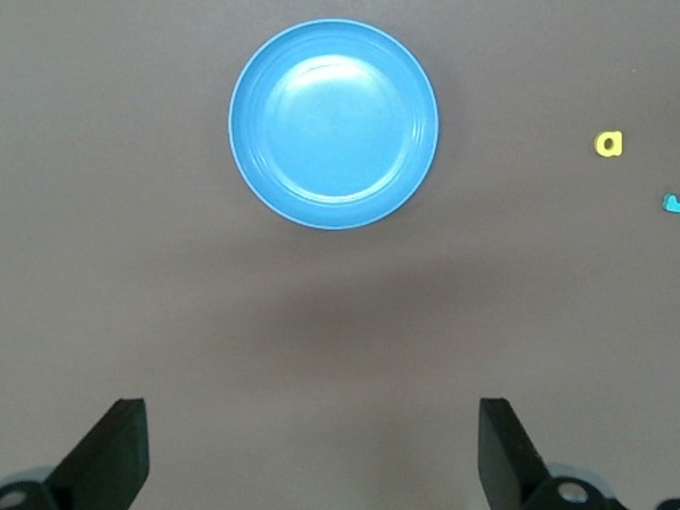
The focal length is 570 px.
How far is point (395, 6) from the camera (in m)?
0.531
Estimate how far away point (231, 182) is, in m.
0.565
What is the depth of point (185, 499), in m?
0.637
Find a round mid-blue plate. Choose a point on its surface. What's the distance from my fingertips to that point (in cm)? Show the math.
Where the fingertips would meet: pixel (314, 410), depth: about 16.4 cm
Round mid-blue plate: pixel (334, 118), depth: about 54.7 cm
Forward = object depth - fingertip depth = 54.7 - 16.4 = 38.3 cm
Right of the fingertips: about -0.5 cm
Down from the fingertips: about -13.9 cm
Total distance = sqrt(forward^2 + right^2 + down^2) = sqrt(38.3^2 + (-0.5)^2 + (-13.9)^2) = 40.7 cm
